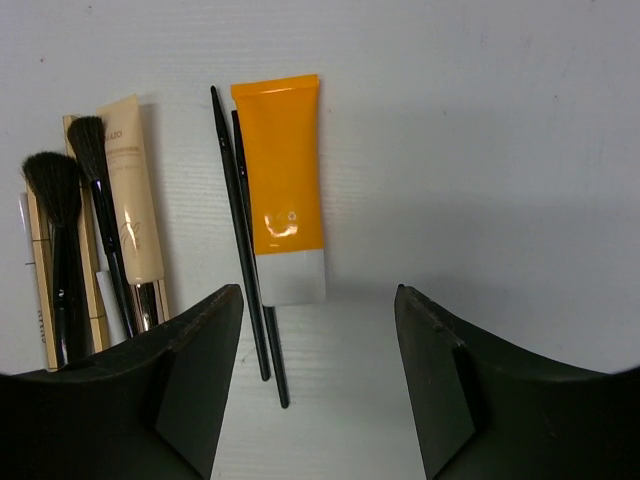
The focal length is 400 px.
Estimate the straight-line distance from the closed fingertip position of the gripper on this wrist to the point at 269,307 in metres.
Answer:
0.07

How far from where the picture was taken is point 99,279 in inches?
8.48

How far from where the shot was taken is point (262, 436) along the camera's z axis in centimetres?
21.7

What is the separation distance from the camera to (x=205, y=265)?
0.705 feet

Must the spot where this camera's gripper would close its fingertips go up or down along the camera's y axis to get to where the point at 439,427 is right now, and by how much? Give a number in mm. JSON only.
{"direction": "down", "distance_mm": 24}

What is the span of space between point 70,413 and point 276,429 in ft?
0.61

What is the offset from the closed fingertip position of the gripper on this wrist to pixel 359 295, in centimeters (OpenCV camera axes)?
(2.3, 0.9, 6.0)

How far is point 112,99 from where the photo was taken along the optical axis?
0.705 feet

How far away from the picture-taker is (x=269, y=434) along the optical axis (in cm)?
21.7

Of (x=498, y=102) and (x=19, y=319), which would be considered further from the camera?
(x=19, y=319)

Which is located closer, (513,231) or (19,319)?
(513,231)

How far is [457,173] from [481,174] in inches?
0.48

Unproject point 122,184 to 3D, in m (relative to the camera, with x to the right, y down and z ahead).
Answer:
(-0.100, -0.028, 0.203)

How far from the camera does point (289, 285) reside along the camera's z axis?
0.20 meters

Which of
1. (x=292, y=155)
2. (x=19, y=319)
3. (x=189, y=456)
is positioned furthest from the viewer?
(x=19, y=319)

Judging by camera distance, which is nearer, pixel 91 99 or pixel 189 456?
pixel 189 456

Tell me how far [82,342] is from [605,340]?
0.28 metres

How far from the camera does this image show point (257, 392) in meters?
0.22

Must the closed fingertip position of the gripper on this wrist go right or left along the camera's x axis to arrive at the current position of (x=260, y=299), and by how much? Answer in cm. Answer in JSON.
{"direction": "left", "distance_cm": 3.0}

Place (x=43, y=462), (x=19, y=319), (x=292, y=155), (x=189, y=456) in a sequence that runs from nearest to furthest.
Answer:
(x=43, y=462) → (x=189, y=456) → (x=292, y=155) → (x=19, y=319)

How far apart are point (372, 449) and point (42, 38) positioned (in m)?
0.29

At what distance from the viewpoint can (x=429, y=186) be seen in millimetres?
204

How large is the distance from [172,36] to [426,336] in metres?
0.20

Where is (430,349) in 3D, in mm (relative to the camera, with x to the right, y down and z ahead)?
(29, 28, 100)

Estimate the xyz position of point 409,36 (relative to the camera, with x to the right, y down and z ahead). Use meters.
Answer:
(0.048, -0.104, 0.201)

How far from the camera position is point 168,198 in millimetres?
215

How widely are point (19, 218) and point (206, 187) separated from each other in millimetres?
112
